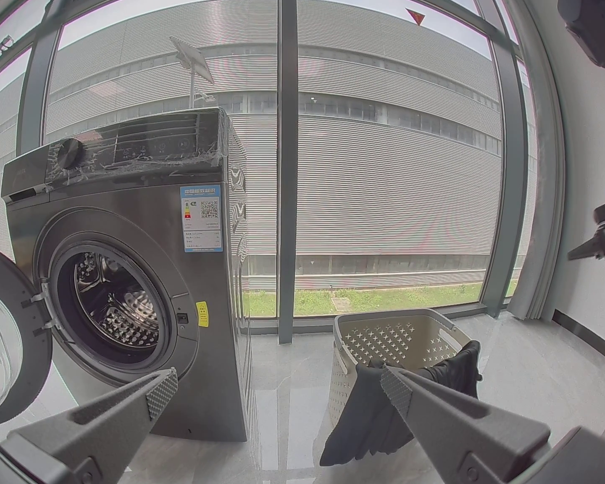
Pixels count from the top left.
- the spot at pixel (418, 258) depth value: 1214 mm
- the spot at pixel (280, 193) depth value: 861 mm
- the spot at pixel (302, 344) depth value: 1026 mm
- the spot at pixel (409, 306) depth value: 1274 mm
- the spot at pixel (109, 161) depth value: 274 mm
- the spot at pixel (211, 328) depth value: 377 mm
